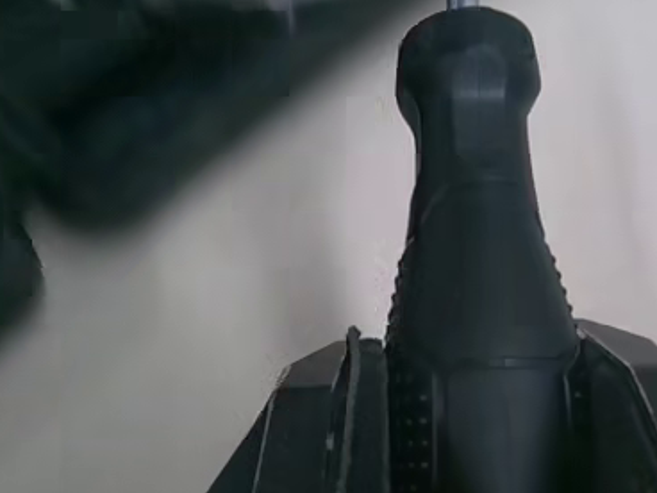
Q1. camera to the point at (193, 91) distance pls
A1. Close to 20.1cm.

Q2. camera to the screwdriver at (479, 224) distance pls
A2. Close to 8.6cm.

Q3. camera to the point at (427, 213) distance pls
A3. Close to 9.0cm.

